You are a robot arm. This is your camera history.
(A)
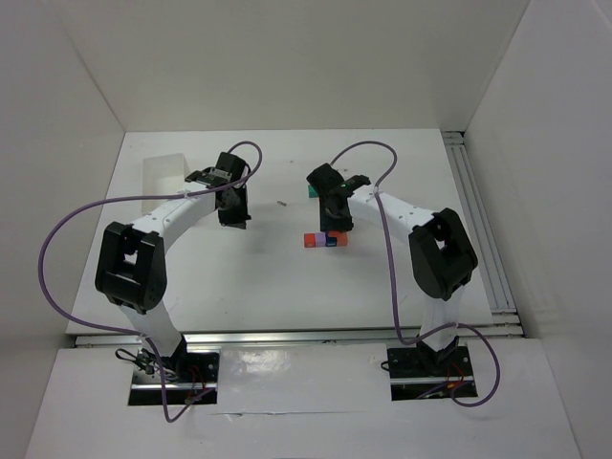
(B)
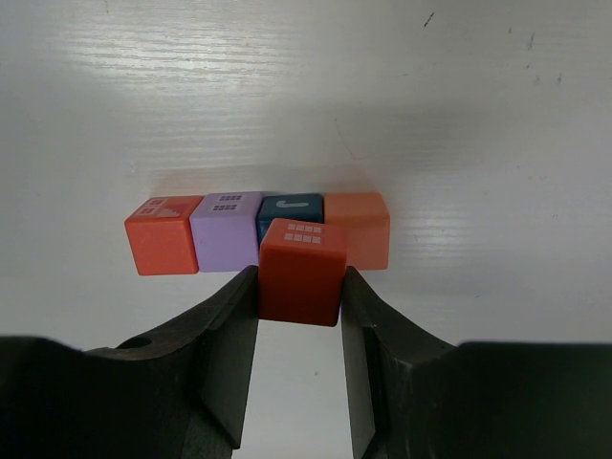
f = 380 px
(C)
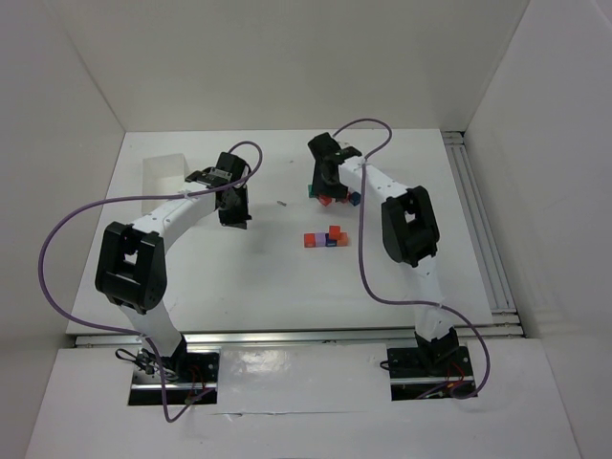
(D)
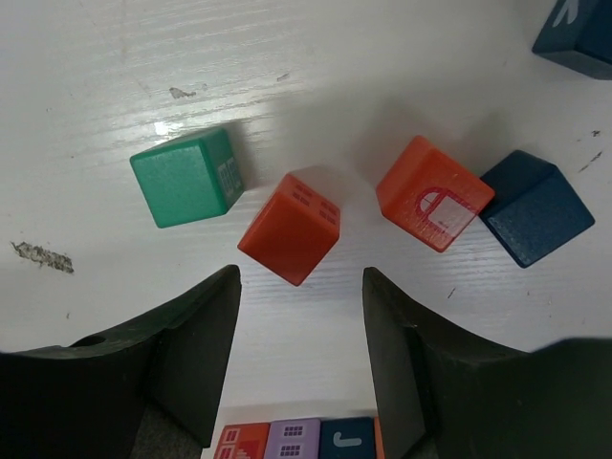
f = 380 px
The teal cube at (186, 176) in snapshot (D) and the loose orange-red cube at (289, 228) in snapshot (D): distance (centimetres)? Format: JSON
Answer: {"answer_cm": 4.2}
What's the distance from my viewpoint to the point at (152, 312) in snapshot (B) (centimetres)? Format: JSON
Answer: {"answer_cm": 22.6}
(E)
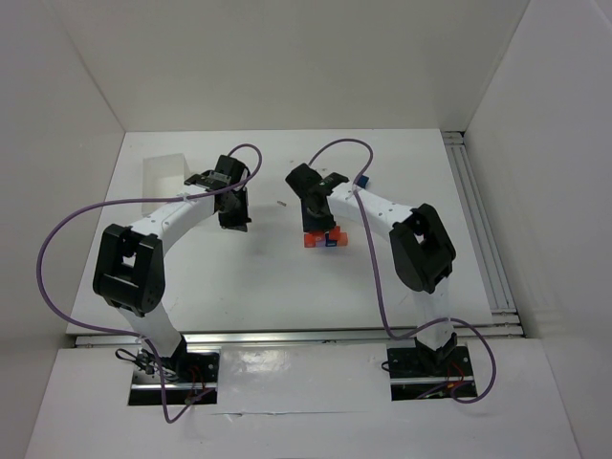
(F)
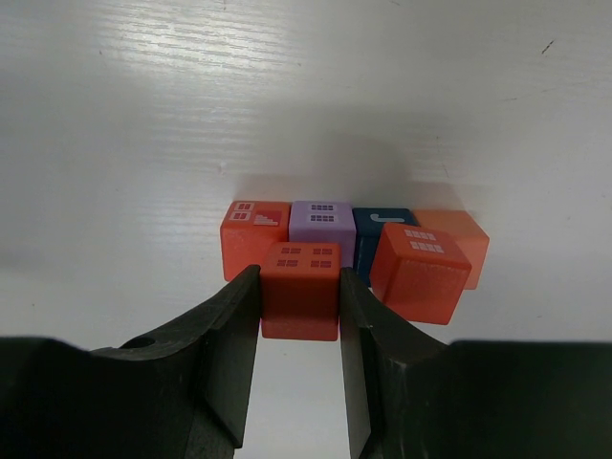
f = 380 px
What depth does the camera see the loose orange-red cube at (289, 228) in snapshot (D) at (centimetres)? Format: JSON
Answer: {"answer_cm": 14.0}
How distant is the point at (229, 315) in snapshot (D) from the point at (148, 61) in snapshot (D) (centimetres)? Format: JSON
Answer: {"answer_cm": 10.6}
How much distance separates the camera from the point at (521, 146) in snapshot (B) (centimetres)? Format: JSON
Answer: {"answer_cm": 18.3}
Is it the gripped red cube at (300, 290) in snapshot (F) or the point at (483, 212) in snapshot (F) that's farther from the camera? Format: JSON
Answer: {"answer": "point at (483, 212) in snapshot (F)"}
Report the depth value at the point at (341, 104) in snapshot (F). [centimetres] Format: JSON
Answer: {"answer_cm": 17.0}
